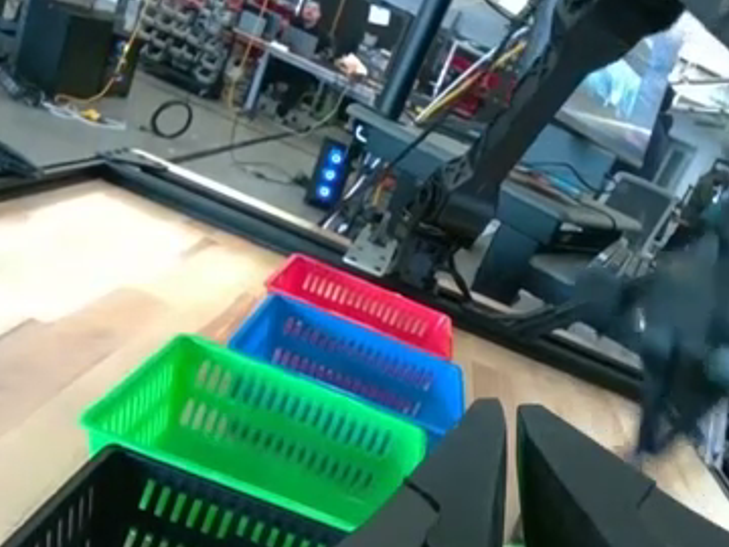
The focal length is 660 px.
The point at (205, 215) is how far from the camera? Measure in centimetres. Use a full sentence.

From the viewpoint of this photo, the point at (205, 215) is 81.0 centimetres away.

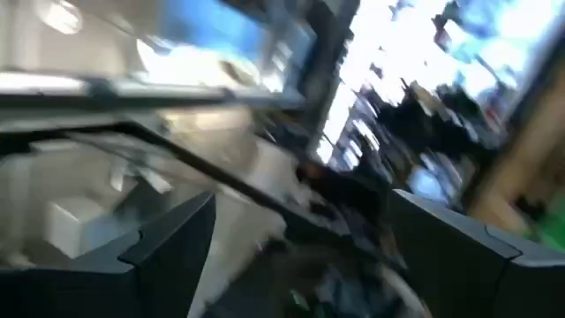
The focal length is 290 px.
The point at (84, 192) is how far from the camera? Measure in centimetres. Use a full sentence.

From the viewpoint of this photo, the point at (84, 192) is 48.8 centimetres away.

